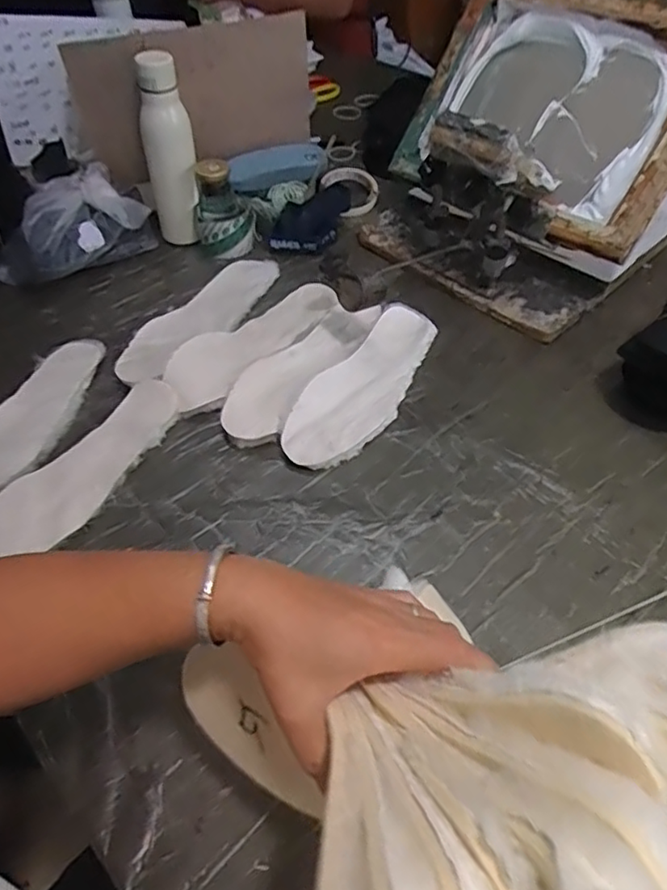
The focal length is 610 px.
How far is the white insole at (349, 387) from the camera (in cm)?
68.6
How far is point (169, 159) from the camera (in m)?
0.80
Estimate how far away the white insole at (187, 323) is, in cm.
77.7
